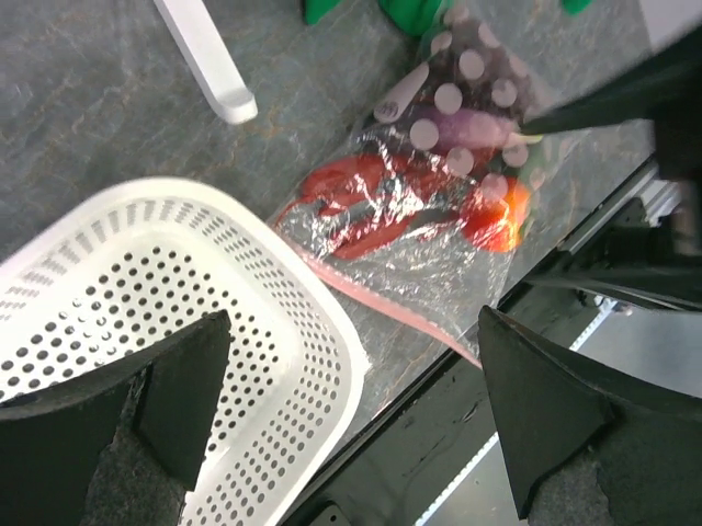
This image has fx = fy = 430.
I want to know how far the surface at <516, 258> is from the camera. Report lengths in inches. 21.1 in
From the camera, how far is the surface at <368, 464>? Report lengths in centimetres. 44.6 cm
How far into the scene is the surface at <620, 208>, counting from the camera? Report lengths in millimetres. 633 mm
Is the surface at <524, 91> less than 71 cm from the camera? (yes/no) yes
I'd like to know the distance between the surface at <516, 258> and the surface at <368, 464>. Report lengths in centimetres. 30.0 cm
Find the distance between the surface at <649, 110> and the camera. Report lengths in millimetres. 238 mm
